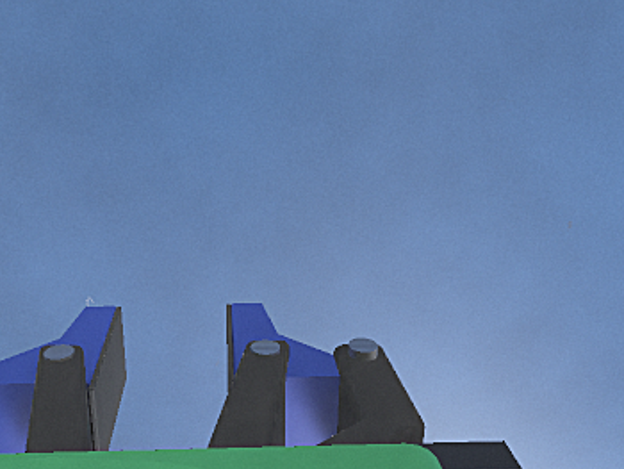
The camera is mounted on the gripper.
please estimate depth for the point at (560, 241)
A. 119 millimetres
B. 204 millimetres
Answer: B
What is the distance between the camera and the point at (220, 387)?
A. 452 millimetres
B. 94 millimetres
C. 206 millimetres
D. 991 millimetres
Answer: C
need distance the point at (599, 79) to the point at (220, 387)
A. 267 millimetres
B. 501 millimetres
C. 941 millimetres
D. 142 millimetres
Answer: D
Quick one: depth of the point at (599, 79)?
A. 383 millimetres
B. 189 millimetres
Answer: B
distance from camera to the point at (337, 293)?
A. 106 millimetres
B. 30 millimetres
C. 200 millimetres
D. 57 millimetres
Answer: C
How far back from the lens is the point at (405, 330)?
A. 92 millimetres
B. 139 millimetres
C. 208 millimetres
Answer: C
How far from the camera would you say the point at (229, 188) is?
A. 42 millimetres
B. 20 millimetres
C. 184 millimetres
D. 87 millimetres
Answer: C
The point at (405, 330) from the point at (560, 241), distance?
A. 53 millimetres
B. 89 millimetres
Answer: A
